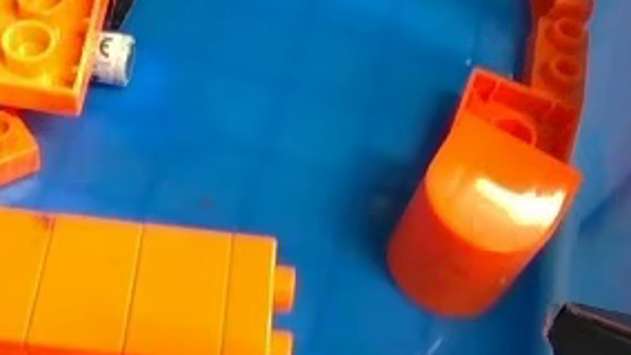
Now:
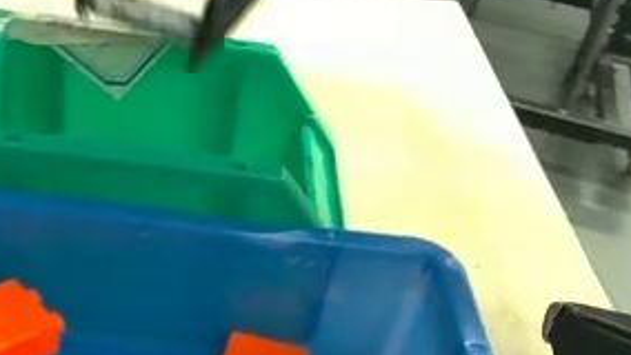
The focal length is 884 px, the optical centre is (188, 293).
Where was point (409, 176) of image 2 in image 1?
out of view
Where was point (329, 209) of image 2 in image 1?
out of view
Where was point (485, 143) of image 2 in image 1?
out of view
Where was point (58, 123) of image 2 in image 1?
out of view
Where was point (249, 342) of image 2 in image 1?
out of view
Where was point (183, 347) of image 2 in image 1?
out of view
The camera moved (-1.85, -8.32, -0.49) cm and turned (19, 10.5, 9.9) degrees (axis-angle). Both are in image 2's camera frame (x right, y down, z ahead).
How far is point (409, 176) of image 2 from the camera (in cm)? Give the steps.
In image 1: out of view, so can't triangulate
Depth ≈ 48.1 cm
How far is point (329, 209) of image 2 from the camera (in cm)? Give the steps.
In image 1: out of view, so can't triangulate
Depth ≈ 38.3 cm
